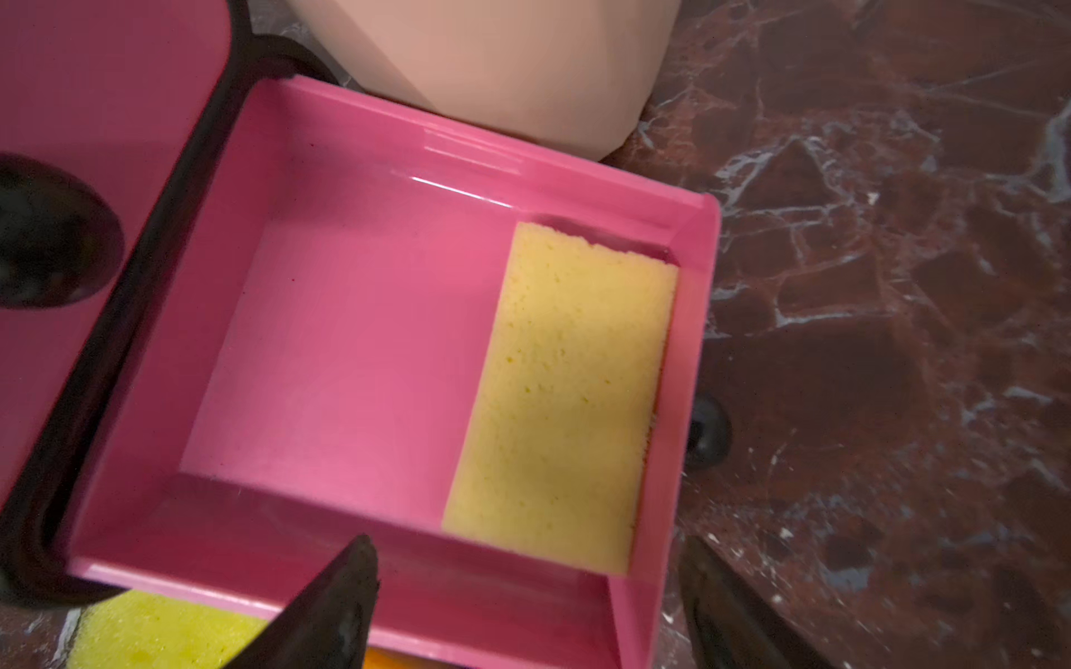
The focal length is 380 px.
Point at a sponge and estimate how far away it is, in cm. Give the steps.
Pixel: (544, 491)
Opposite edges: (481, 377), (651, 420)
Size in pixels = sqrt((651 - 481)**2 + (420 - 377)**2) = 175 px
Physical size ~ 6.8 cm
Distance = focal length * physical size / size in pixels = 380 * 6.8 / 175 = 14.8 cm
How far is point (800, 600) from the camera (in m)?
0.157
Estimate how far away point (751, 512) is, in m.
0.168
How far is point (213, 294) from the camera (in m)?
0.141
